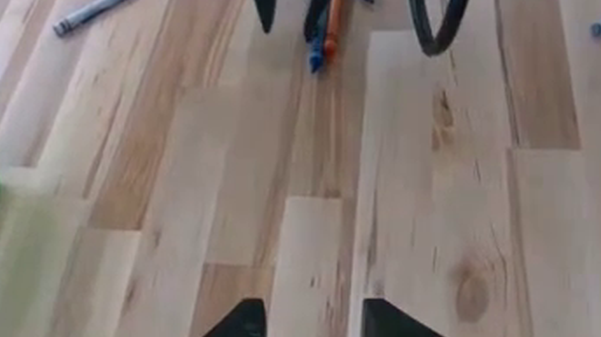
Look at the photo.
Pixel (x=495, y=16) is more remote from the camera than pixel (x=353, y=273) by 10.4 centimetres.
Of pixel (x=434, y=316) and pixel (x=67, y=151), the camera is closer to pixel (x=434, y=316).
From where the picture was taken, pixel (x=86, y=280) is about 33.3 centimetres away.
